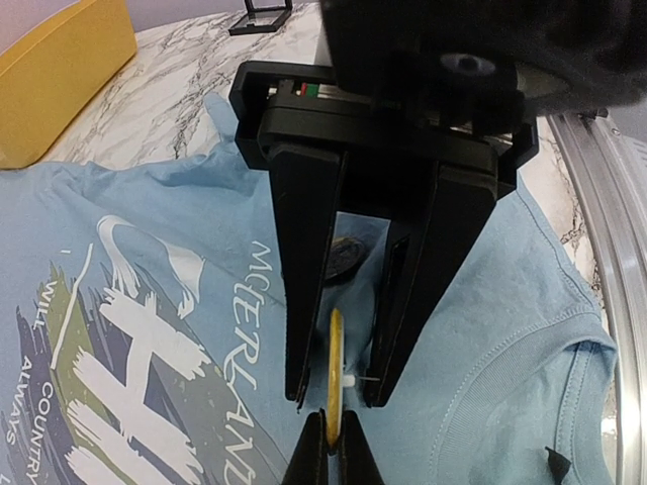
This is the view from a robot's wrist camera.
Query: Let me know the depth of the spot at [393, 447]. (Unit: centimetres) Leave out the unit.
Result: 13.6
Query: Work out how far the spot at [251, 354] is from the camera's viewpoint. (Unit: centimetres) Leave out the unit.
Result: 16.7
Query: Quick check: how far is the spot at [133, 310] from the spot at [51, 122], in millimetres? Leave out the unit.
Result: 303
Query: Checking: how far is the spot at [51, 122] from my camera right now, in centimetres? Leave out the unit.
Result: 29.3
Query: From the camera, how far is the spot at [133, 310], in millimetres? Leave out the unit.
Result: 185
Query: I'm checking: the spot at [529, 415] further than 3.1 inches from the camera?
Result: Yes.
